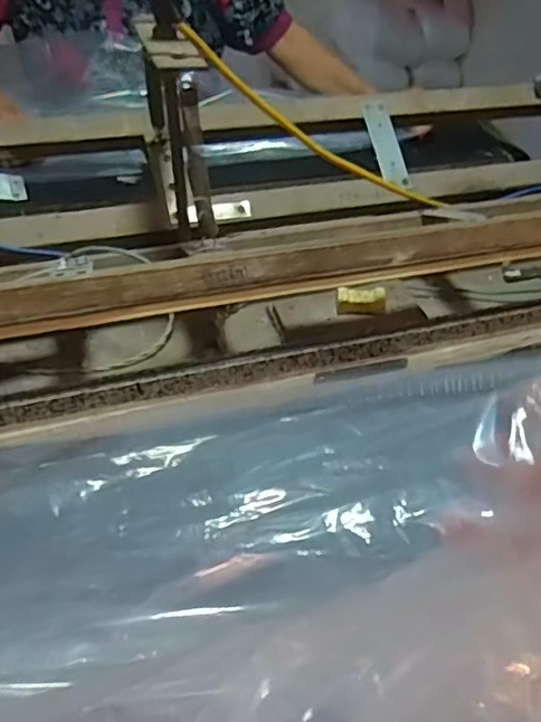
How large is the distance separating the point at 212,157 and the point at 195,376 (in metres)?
0.507

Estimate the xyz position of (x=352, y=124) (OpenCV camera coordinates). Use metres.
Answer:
(0.100, -0.279, 0.774)

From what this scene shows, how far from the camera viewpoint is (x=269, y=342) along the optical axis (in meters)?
0.643

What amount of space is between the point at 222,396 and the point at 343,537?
18.2cm

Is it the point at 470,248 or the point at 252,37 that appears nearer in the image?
the point at 470,248

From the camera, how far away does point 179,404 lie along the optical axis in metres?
0.574

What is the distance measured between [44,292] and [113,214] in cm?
20.9

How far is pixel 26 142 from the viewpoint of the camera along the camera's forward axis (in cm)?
70.8

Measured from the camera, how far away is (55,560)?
0.448 metres

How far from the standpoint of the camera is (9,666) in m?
0.375

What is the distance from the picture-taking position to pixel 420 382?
591 millimetres

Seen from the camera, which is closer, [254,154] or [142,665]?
[142,665]

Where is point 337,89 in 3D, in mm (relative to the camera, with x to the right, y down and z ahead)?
(112, -440, 1070)

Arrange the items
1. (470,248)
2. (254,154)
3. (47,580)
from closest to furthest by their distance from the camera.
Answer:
(47,580) < (470,248) < (254,154)

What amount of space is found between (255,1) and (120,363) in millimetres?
748

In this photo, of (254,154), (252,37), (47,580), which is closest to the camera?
(47,580)

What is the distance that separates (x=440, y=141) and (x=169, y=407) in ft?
2.227

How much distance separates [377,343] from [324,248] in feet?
0.374

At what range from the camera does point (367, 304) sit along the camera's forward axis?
62.8 centimetres

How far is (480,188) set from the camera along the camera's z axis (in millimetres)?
763

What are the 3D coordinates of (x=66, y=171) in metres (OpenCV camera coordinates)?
(-0.277, -0.257, 0.917)

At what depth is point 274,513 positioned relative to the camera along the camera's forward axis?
0.481 meters

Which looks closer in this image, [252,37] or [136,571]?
[136,571]
